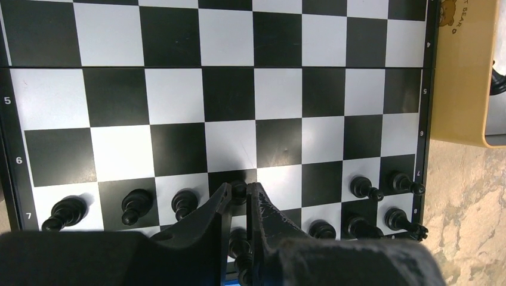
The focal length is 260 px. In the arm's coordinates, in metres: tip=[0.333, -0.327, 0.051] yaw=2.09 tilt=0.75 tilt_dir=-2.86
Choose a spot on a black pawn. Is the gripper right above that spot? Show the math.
Black pawn: at (69, 208)
Going straight down, the gripper lands at: (240, 184)
Offset right in the picture: about -0.095 m
Offset up in the picture: about -0.009 m
Picture right, in the arm's axes = (cos(yaw), sin(yaw)) = (cos(2.09), sin(2.09)) = (-0.496, 0.868)
Picture up, in the arm's axes = (-sin(yaw), cos(yaw)) = (-0.868, -0.496)
Move = offset right * picture right + offset up * picture up = -0.095 * (-0.496, 0.868) + (-0.009) * (-0.868, -0.496) = (0.055, -0.078) m
Goal = tip + move = (0.333, -0.327) + (0.055, -0.078) = (0.388, -0.405) m
Length of the move = sqrt(0.055^2 + (-0.078)^2) = 0.095 m
Lined up (within 0.02 m)? 0.095 >= 0.02, so no
